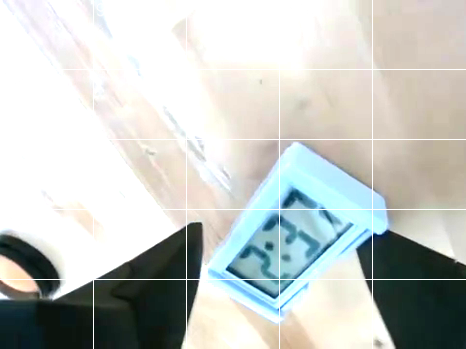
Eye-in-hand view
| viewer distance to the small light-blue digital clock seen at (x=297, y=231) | 94 mm |
